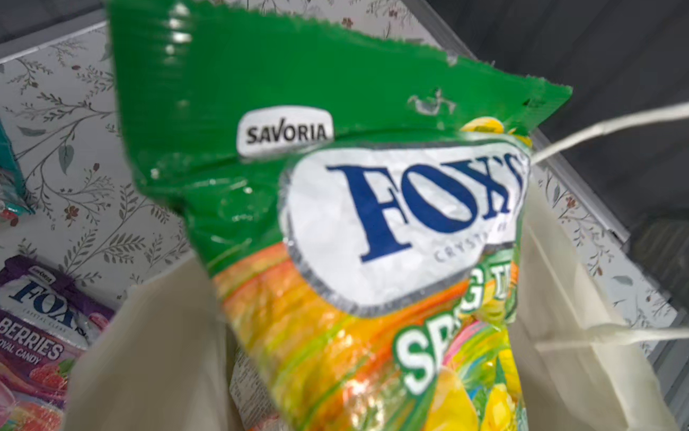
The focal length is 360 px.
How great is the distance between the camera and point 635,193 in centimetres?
47.8

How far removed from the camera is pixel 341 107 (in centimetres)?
7.7

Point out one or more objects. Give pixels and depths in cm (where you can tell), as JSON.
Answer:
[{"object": "purple packet", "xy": [3, 373], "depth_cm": 29.4}, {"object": "green packet", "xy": [355, 246], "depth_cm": 6.8}, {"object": "cord handle", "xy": [685, 105]}]

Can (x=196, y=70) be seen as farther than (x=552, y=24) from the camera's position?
No

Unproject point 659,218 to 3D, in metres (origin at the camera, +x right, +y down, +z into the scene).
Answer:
(0.111, 0.001, 0.118)

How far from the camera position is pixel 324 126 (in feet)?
0.249

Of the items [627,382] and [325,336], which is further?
[627,382]

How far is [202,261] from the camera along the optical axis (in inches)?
2.55

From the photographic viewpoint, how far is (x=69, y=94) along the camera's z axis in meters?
0.427

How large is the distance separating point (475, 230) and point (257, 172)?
5.2 cm

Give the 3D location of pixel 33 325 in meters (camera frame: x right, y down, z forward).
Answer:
(-0.257, 0.086, 0.311)

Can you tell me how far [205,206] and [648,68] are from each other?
1.745ft

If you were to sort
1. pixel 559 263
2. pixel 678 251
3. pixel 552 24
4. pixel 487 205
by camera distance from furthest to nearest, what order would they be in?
pixel 552 24
pixel 559 263
pixel 678 251
pixel 487 205

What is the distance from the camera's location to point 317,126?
7.5 centimetres

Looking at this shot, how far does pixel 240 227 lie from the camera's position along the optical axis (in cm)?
6.3

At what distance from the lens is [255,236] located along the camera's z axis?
2.50 inches

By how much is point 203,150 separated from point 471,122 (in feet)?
0.248

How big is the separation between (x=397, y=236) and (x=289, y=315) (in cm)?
2.6
